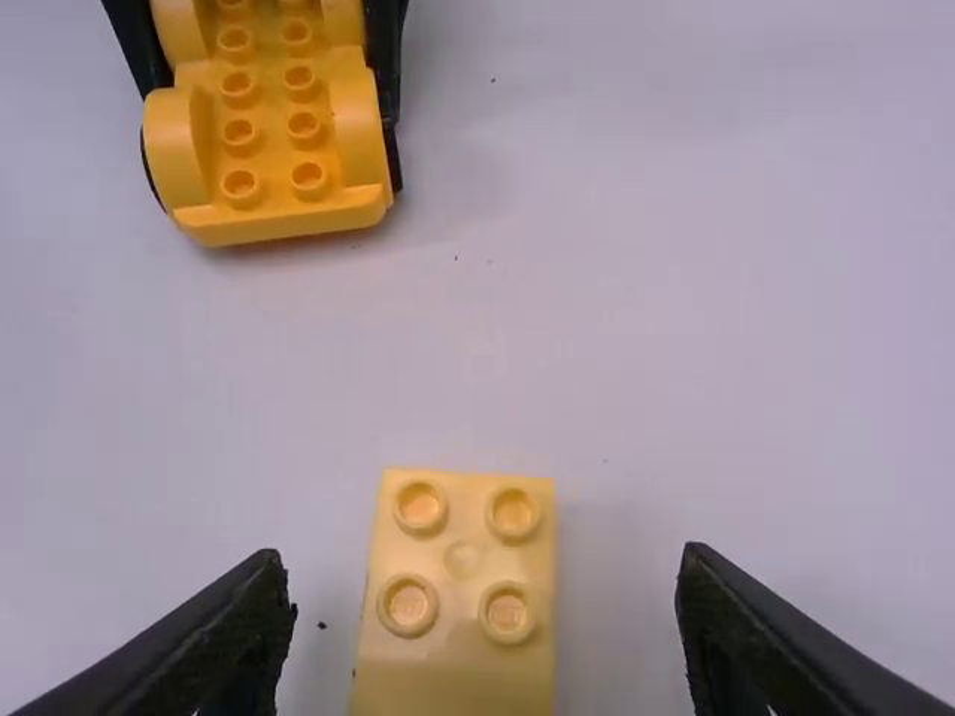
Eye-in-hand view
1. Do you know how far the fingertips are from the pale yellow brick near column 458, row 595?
The fingertips are 6 millimetres from the pale yellow brick near column 458, row 595.
